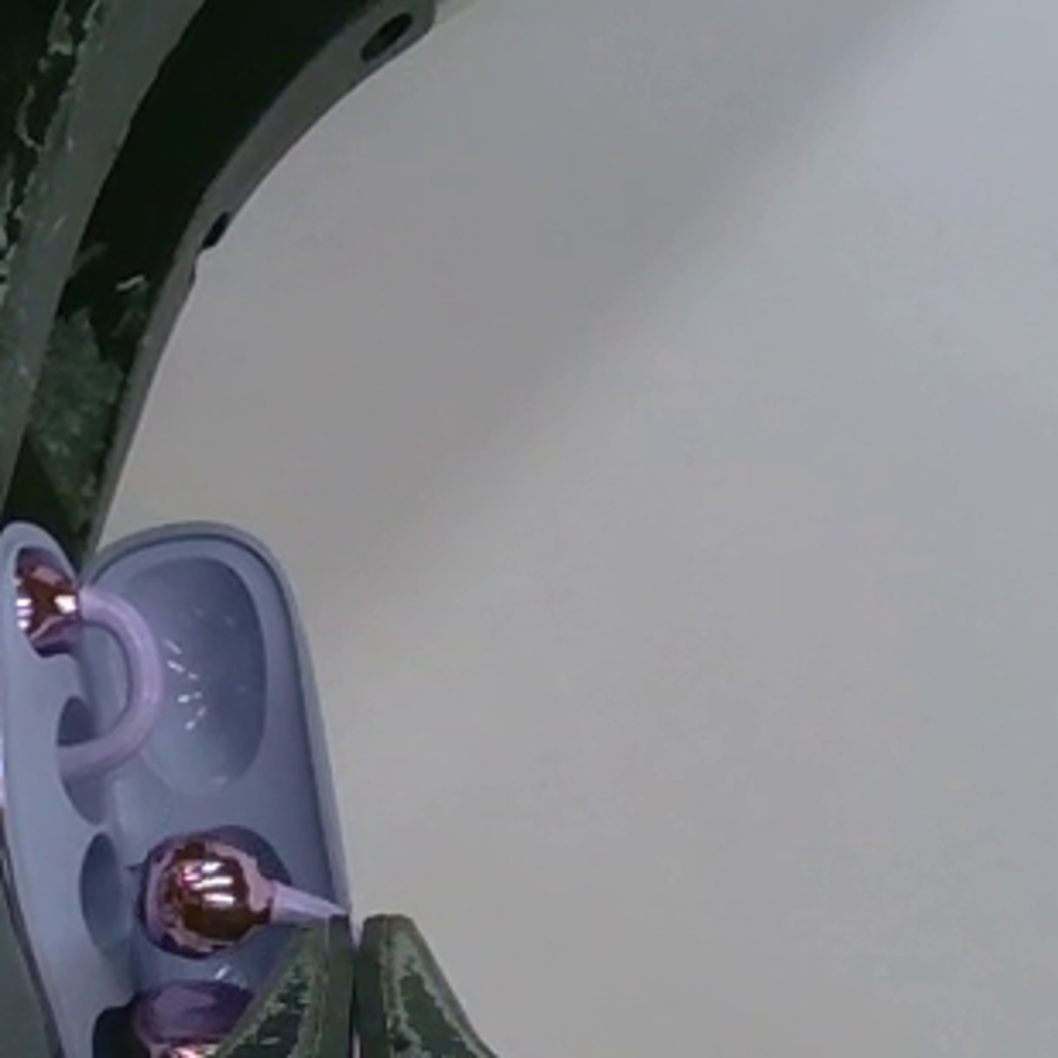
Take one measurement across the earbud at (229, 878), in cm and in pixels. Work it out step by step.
True size ~ 1.1 cm
Opposite edges: (215, 832), (248, 937)
Apparent size = sqrt((248 - 215)**2 + (937 - 832)**2) = 110 px
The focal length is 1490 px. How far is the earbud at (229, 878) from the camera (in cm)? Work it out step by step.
Distance from the camera = focal length * true size / apparent size = 1490 * 1.1 / 110 = 14.9 cm
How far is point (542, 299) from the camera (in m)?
0.688
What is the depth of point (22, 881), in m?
0.136
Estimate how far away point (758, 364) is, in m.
0.635
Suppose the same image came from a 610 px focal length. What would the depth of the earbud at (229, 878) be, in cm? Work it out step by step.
Distance from the camera = focal length * true size / apparent size = 610 * 1.1 / 110 = 6.1 cm
